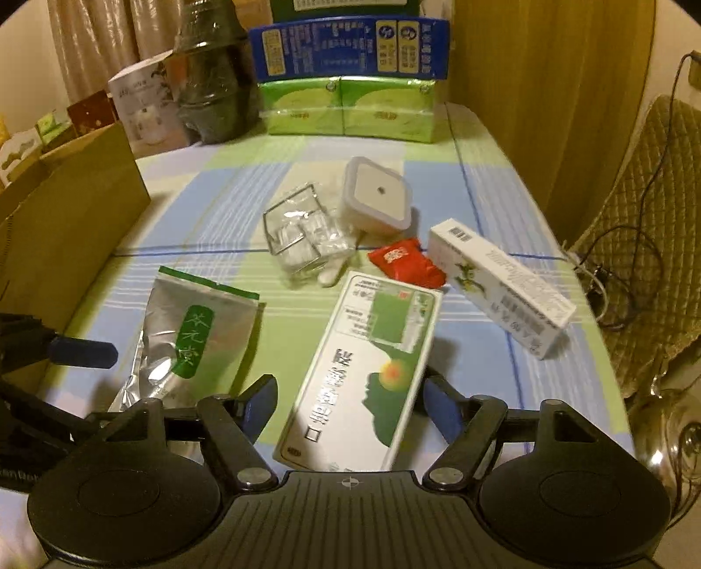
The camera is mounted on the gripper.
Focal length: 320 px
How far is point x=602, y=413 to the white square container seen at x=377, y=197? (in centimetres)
24.6 centimetres or so.
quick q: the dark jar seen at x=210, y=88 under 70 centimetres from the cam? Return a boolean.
True
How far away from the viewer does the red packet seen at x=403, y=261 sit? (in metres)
That's 0.243 metres.
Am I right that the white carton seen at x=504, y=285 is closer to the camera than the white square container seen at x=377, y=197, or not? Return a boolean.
True
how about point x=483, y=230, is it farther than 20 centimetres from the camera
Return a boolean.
True
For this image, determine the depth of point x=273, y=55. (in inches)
The camera is 14.3 inches from point x=273, y=55.
